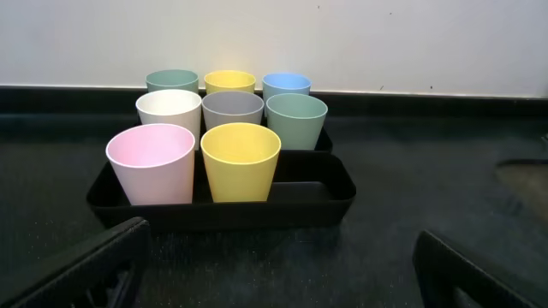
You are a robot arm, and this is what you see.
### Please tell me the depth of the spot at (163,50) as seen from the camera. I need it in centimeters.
42.7 centimeters

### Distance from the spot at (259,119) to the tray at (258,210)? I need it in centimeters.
11.7 centimeters

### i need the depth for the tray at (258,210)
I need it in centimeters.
26.5 centimeters

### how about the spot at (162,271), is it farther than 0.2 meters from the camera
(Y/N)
Y

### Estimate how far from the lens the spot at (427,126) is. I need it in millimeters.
514 millimeters

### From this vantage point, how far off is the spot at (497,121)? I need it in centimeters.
55.6 centimeters

